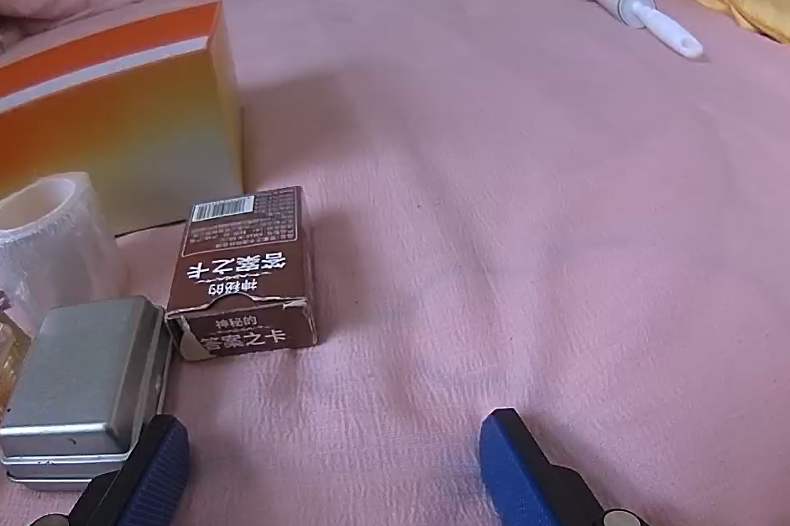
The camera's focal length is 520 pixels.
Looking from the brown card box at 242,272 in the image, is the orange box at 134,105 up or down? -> up
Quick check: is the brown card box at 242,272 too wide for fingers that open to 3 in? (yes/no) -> no
